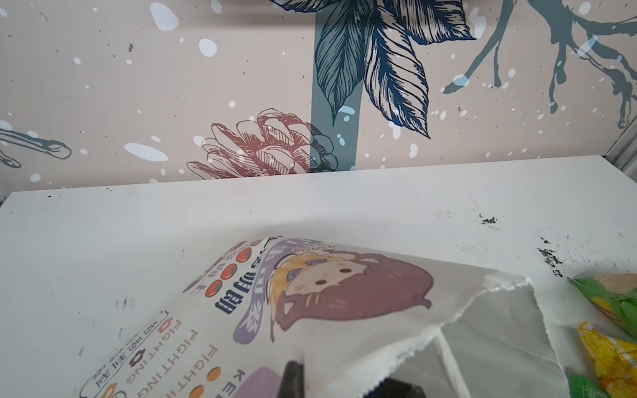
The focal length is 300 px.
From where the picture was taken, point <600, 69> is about 560 mm away.
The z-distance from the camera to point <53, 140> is 455 mm.
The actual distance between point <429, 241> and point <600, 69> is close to 426 mm.
